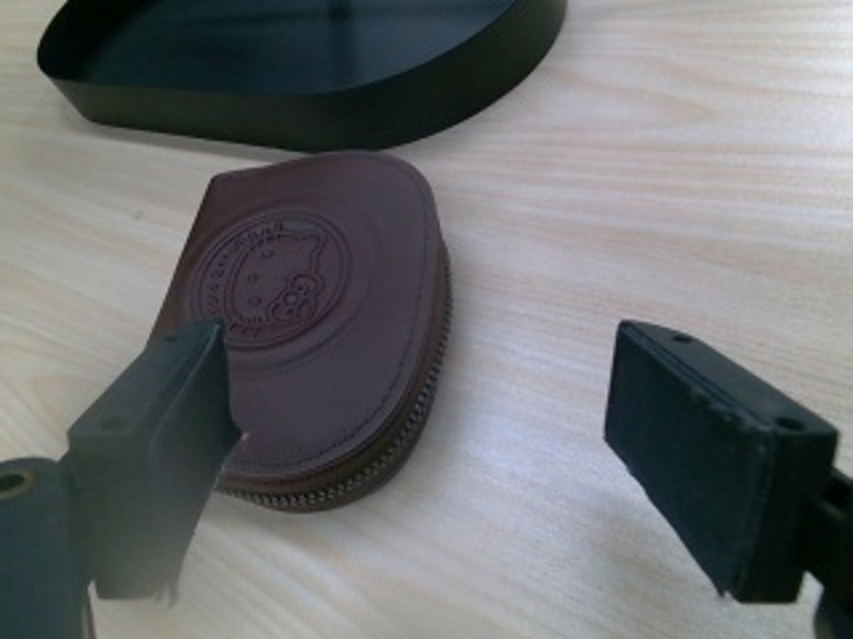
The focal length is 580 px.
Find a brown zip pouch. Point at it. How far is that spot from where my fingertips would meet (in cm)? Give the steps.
Where the fingertips would meet: pixel (412, 352), depth ≈ 11.2 cm
Brown zip pouch: pixel (315, 267), depth ≈ 16.5 cm
Ahead = object depth - fingertip depth = 16.5 - 11.2 = 5.3 cm
Right of the fingertips ≈ -2.3 cm
Down from the fingertips ≈ -2.1 cm
Straight-line distance = √(ahead² + right² + down²) = √(5.3² + (-2.3)² + (-2.1)²) = 6.1 cm
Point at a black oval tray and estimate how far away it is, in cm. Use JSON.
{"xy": [291, 73], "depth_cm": 27.4}
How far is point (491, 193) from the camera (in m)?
0.195
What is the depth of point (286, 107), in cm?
22.0
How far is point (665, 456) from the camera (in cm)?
8.5
